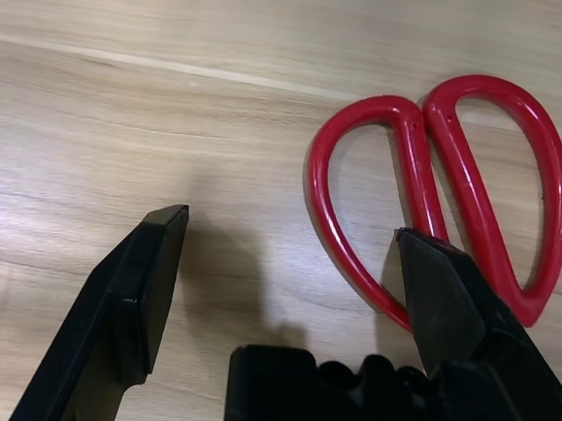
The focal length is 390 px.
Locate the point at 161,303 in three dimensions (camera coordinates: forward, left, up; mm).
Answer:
(96, 31, -24)

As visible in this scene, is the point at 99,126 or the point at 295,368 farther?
the point at 99,126

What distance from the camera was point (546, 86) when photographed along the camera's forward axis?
0.432 ft

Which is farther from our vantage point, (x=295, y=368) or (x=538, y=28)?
(x=538, y=28)

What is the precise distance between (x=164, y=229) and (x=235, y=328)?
0.04 meters

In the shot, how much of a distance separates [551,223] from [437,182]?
3.8 cm

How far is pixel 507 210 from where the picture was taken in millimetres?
130

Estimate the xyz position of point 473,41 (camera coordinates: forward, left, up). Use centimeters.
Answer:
(13.4, -6.7, 5.9)

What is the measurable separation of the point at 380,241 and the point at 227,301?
54 millimetres

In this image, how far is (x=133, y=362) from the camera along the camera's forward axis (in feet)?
0.28

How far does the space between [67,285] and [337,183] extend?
93 millimetres

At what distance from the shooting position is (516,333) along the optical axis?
2.99 inches

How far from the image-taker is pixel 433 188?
0.401ft

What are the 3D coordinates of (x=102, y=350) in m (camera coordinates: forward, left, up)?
(0.071, 0.034, -0.027)

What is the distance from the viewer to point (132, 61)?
0.13 meters

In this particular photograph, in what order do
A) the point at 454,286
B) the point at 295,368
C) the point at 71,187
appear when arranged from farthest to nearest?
1. the point at 71,187
2. the point at 454,286
3. the point at 295,368

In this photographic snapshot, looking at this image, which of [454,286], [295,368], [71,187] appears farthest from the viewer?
[71,187]

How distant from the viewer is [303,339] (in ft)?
0.40

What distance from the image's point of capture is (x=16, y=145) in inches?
4.89

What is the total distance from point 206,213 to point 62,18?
8.6cm

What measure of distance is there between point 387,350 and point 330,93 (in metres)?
0.09

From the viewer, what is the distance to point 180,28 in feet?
0.43

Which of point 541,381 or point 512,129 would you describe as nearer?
point 541,381
